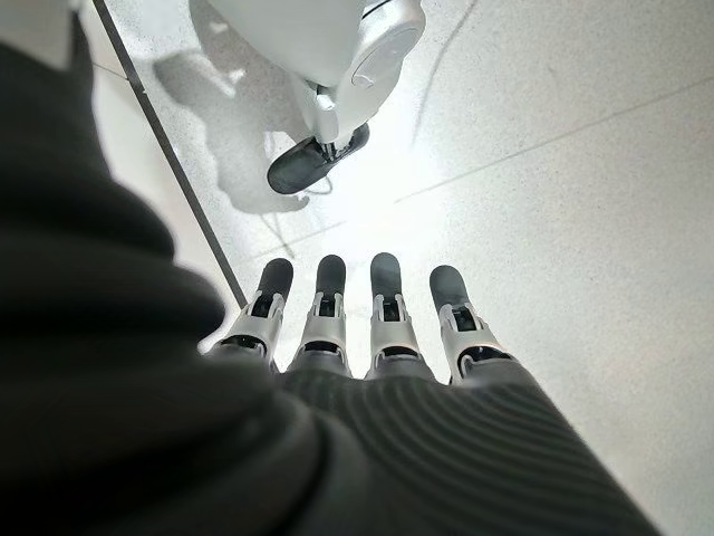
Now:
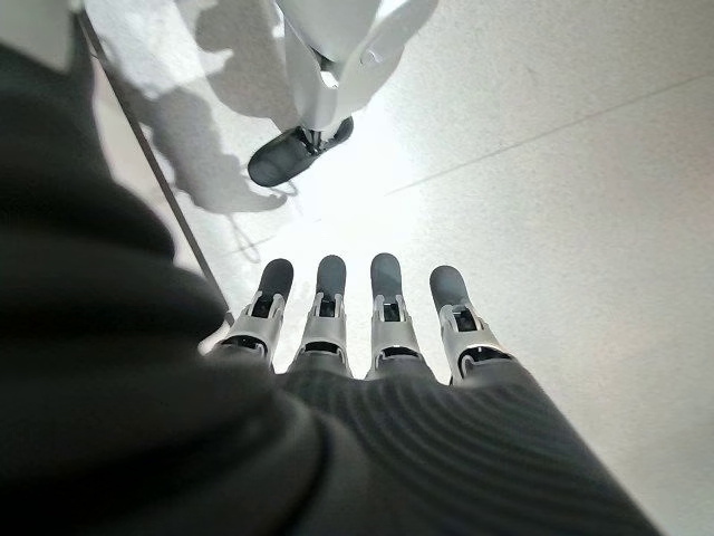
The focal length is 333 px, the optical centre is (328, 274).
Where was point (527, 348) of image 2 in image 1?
[552, 354]
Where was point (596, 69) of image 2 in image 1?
[622, 65]
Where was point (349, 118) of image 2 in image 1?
[363, 126]
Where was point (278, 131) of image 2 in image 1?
[293, 142]
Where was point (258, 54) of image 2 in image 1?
[276, 68]
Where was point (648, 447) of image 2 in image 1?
[684, 458]
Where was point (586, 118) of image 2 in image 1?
[613, 116]
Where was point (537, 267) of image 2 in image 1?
[561, 270]
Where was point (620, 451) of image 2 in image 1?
[654, 462]
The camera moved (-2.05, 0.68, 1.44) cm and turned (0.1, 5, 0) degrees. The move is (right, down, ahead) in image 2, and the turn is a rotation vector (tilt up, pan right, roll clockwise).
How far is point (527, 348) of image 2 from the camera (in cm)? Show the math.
Same point in image 1: (552, 354)
Lens distortion: small
With the camera's turn undone = (552, 354) rotated by (-0.1, -5, 0) degrees = (512, 350)
Disparity in x = 512 - 527 = -15 px
Pixels from centre = 512 - 328 = 184 px
Depth = (focal length * move right - pixels from centre * move ahead) / disparity = (333 * (-2.05) - 184 * 1.44) / (-15) = (-682.65 - 264.96) / (-15) = -947.61 / (-15) = 63.2 cm
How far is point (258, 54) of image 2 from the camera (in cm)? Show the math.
Same point in image 1: (276, 68)
Lens distortion: small
With the camera's turn undone = (276, 68) rotated by (-0.1, -5, 0) degrees = (246, 65)
Disparity in x = 246 - 258 = -12 px
Pixels from centre = 246 - 328 = -82 px
Depth = (focal length * move right - pixels from centre * move ahead) / disparity = (333 * (-2.05) - (-82) * 1.44) / (-12) = (-682.65 - (-118.08)) / (-12) = -564.57 / (-12) = 47.0 cm
